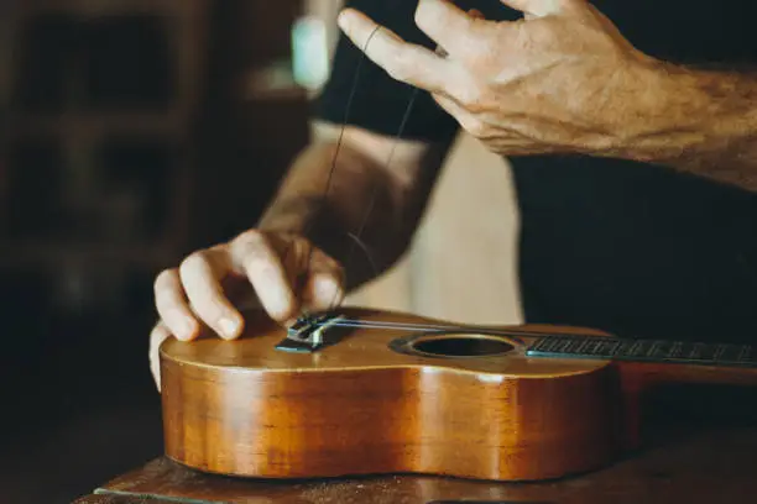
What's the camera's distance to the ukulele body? 30.0 in
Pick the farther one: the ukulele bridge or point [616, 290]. point [616, 290]
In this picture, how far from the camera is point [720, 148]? 30.9 in
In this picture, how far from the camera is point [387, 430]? 30.0 in
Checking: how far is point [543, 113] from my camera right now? 29.9 in
